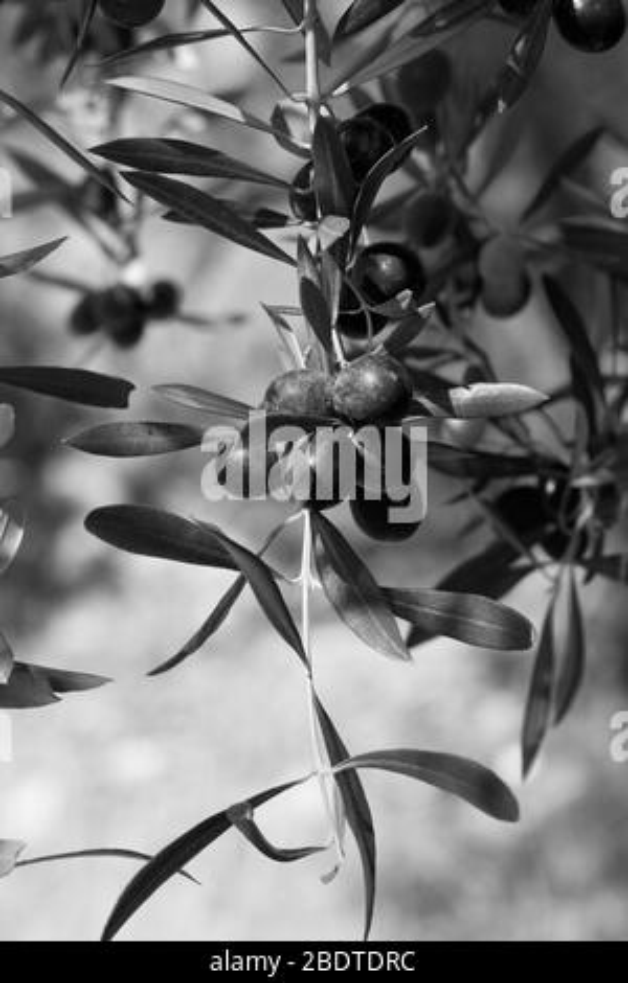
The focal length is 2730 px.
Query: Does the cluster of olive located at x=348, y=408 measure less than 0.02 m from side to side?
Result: Nope
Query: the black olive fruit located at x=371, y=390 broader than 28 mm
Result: Nope
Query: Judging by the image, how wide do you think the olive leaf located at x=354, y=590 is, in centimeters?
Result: About 1.1 cm.
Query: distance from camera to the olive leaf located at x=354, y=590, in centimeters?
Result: Somewhere near 65.9 cm.
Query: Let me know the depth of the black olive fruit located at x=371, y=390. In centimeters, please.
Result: The camera is 61.1 cm from the black olive fruit located at x=371, y=390.
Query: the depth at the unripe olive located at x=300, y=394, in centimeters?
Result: That's 62.4 cm.
